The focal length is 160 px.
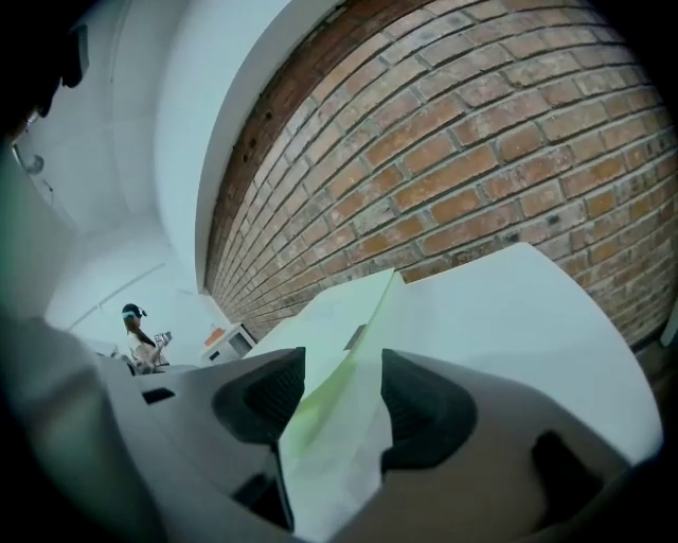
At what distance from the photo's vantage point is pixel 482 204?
0.250 metres

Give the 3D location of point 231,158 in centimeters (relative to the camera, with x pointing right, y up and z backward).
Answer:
(-47.5, 48.7, -52.6)

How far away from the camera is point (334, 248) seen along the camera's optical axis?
49.1cm

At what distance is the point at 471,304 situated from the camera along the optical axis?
0.630 feet

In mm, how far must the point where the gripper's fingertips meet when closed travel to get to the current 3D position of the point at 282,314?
895

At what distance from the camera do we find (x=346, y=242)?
1.499 feet

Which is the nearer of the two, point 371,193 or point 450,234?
point 450,234

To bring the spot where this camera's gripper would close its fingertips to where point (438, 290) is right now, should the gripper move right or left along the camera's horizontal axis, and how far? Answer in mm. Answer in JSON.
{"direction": "right", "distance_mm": 183}

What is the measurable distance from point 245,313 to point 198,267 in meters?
0.647

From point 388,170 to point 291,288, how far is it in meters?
0.608

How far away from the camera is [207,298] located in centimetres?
199.1

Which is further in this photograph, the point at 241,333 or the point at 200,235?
the point at 241,333

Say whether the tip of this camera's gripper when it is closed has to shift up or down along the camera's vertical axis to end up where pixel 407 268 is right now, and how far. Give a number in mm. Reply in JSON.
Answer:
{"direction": "up", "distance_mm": 60}

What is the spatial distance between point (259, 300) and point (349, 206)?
0.910m

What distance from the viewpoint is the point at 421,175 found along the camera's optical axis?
0.946ft

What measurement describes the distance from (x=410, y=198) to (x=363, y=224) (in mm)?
132

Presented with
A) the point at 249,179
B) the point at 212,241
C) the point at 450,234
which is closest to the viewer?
the point at 450,234

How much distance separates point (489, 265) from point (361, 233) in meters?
0.301

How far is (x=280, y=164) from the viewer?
1.440 ft

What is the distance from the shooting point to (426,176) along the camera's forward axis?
284 mm

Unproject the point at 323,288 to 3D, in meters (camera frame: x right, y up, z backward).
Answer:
(-0.068, -0.067, -0.604)

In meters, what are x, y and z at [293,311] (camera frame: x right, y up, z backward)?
(-0.250, -0.210, -0.809)

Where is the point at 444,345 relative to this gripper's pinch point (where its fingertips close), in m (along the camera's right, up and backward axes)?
(0.140, -0.043, -0.070)

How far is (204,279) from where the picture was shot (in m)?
1.692

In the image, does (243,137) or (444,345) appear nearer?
(444,345)

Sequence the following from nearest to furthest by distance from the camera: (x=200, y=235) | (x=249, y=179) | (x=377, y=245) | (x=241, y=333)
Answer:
(x=377, y=245)
(x=249, y=179)
(x=200, y=235)
(x=241, y=333)

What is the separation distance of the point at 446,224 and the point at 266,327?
1.346 metres
